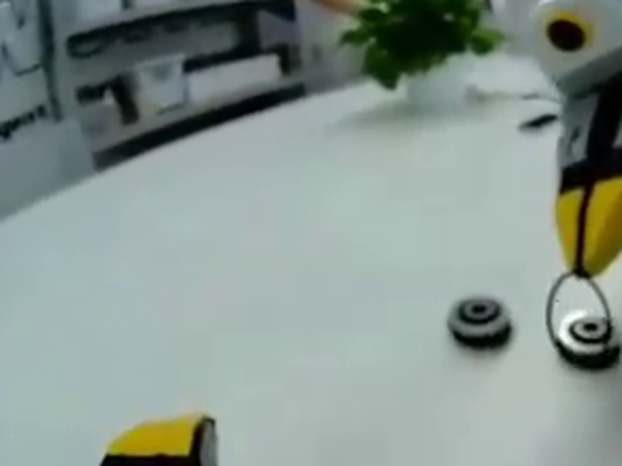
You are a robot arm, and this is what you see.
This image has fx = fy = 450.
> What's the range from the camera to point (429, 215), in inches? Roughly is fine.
approx. 19 inches
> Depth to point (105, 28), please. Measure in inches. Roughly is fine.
approx. 76 inches
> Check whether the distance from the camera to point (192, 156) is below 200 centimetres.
yes
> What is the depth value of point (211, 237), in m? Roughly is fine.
approx. 0.56 metres
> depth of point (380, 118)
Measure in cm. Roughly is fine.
approx. 100 centimetres
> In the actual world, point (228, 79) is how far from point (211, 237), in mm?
approx. 2294 millimetres
